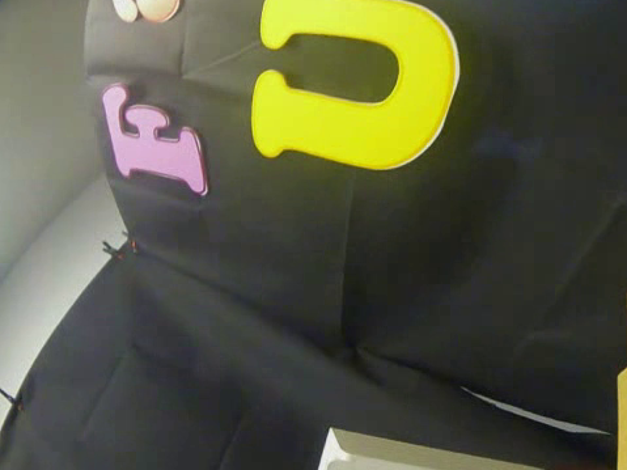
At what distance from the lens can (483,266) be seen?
0.544 m

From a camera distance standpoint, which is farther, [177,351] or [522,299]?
[177,351]

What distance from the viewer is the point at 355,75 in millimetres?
514

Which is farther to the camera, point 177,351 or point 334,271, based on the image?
point 177,351

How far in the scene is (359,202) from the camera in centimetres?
60.1

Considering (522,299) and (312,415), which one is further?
(312,415)

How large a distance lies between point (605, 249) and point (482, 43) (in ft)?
1.096

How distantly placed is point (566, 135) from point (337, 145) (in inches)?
11.69

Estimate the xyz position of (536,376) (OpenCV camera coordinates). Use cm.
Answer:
(34.9, 25.4, 56.7)

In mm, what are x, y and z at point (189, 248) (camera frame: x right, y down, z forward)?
(-250, 17, 815)

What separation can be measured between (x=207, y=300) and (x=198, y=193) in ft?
0.820

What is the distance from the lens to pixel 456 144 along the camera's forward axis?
1.616ft

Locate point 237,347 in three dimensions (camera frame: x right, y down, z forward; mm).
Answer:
(-167, 248, 838)

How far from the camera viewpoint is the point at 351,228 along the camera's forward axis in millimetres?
626

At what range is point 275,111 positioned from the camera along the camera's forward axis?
601 mm

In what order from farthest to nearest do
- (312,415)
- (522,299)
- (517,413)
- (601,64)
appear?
(312,415) → (517,413) → (522,299) → (601,64)

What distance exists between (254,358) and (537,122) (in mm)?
692

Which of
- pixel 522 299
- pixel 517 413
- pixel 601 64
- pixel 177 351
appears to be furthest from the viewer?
pixel 177 351

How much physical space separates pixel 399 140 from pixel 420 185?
0.244 feet

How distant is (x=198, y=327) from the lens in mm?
884

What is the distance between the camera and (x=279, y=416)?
83.8 centimetres

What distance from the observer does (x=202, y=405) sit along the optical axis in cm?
97.5

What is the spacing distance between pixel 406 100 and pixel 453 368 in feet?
1.604
